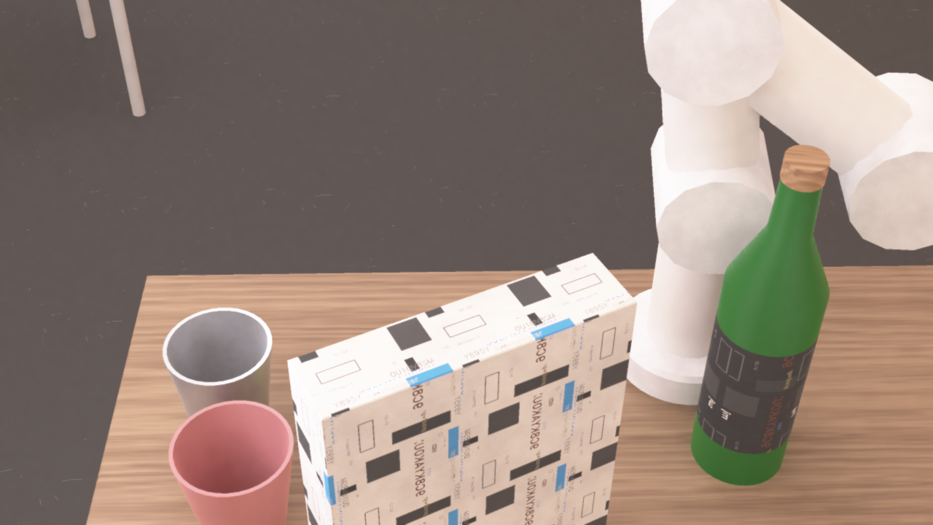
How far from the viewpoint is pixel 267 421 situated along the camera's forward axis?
0.925 m

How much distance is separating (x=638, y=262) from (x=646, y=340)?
4.462ft

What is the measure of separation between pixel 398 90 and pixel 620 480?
196.6 centimetres

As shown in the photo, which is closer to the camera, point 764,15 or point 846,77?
point 764,15

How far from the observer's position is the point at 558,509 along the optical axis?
2.797ft

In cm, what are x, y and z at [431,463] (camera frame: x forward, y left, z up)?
(74.8, 2.1, -12.3)

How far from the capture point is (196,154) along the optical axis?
2.654 meters

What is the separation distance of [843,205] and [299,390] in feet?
6.718

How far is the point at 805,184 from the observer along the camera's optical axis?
0.808 m

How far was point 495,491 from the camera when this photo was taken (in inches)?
31.50

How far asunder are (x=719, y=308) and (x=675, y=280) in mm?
90

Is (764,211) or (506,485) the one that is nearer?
(506,485)

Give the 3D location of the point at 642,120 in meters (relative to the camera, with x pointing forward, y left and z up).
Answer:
(2.762, -0.398, 0.321)

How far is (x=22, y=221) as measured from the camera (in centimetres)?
248.1

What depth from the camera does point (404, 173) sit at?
8.559 ft

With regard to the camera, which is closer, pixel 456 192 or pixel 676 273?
pixel 676 273

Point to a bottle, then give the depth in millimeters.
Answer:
[764,333], 871 millimeters

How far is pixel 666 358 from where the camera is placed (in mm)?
1041
